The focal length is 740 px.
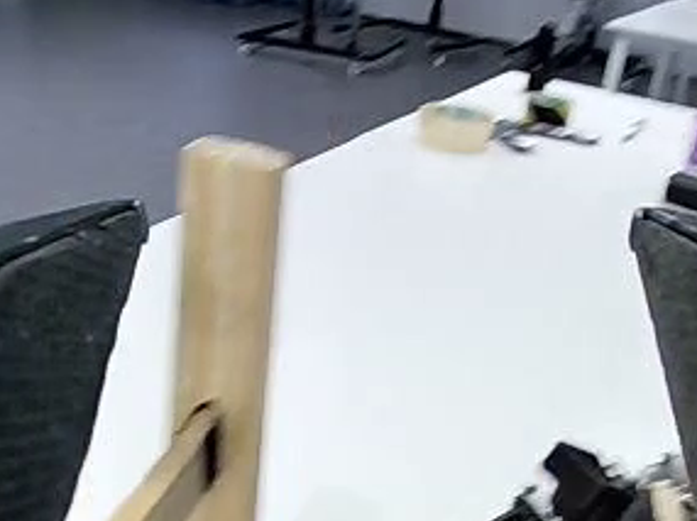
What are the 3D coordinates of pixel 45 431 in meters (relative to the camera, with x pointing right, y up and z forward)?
(-0.030, -0.017, 0.078)

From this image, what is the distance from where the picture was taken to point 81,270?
85 mm

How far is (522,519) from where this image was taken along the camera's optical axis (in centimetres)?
36.8

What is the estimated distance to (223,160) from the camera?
0.26 metres

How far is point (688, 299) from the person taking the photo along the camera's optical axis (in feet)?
0.26

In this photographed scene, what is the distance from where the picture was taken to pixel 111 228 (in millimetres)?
92

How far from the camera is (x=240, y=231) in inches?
10.46

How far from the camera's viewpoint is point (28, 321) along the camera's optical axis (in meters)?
0.07

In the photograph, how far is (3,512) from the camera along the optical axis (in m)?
0.07

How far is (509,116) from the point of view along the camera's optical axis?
1230 mm
